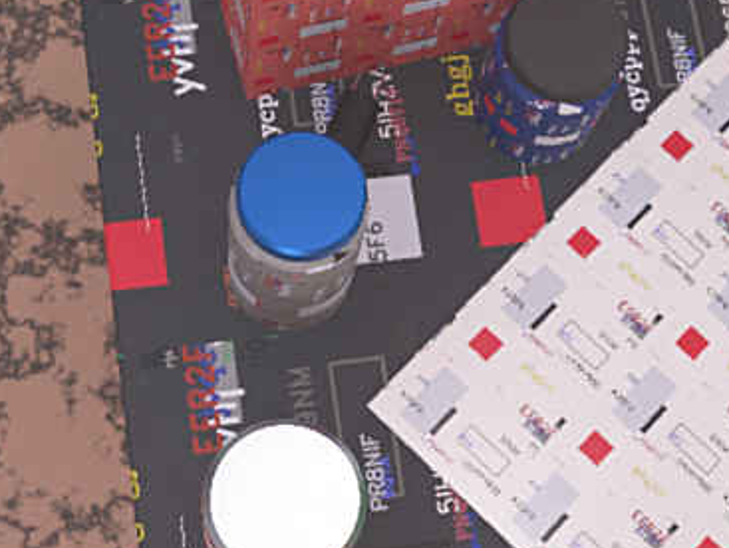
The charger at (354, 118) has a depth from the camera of 91.2 cm.
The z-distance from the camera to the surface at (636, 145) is 94.5 cm.
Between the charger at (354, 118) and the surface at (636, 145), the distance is 16.0 cm.
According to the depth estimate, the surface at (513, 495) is 88.8 cm from the camera.
